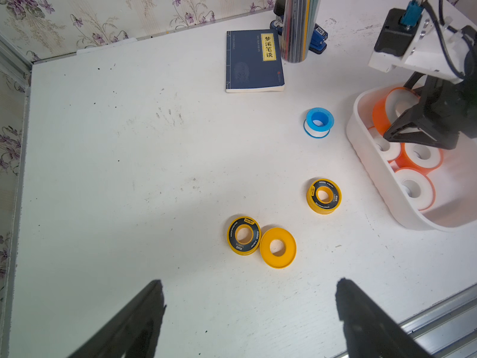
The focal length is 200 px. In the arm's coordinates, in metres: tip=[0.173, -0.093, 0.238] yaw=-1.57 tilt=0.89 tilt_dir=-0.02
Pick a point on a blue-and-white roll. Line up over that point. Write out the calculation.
Blue-and-white roll: at (318, 123)
Where the gripper would land: (253, 277)
Gap right in the picture ~ 0.131 m
Gap up in the picture ~ 0.267 m
Picture right, in the arm's axes = (cos(yaw), sin(yaw)) = (cos(-1.57), sin(-1.57)) = (0.001, -1.000)
Picture up, in the arm's axes = (-sin(yaw), cos(yaw)) = (1.000, 0.001)
Move = gap right * picture right + gap up * picture up = 0.131 * (0.001, -1.000) + 0.267 * (1.000, 0.001) = (0.267, -0.131) m
Goal = tip + move = (0.173, -0.093) + (0.267, -0.131) = (0.440, -0.224) m
Length of the move = sqrt(0.267**2 + (-0.131)**2) = 0.297 m
Lined up before the move (within 0.02 m)? 0.297 >= 0.02, so no
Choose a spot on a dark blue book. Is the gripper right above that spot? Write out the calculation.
Dark blue book: at (255, 73)
Where the gripper would land: (253, 277)
Gap right in the picture ~ 0.001 m
Gap up in the picture ~ 0.389 m
Picture right, in the arm's axes = (cos(yaw), sin(yaw)) = (cos(-1.57), sin(-1.57)) = (0.001, -1.000)
Picture up, in the arm's axes = (-sin(yaw), cos(yaw)) = (1.000, 0.001)
Move = gap right * picture right + gap up * picture up = 0.001 * (0.001, -1.000) + 0.389 * (1.000, 0.001) = (0.389, -0.001) m
Goal = tip + move = (0.173, -0.093) + (0.389, -0.001) = (0.562, -0.094) m
Length of the move = sqrt(0.389**2 + (-0.001)**2) = 0.389 m
Lined up (within 0.02 m)? 0.389 >= 0.02, so no
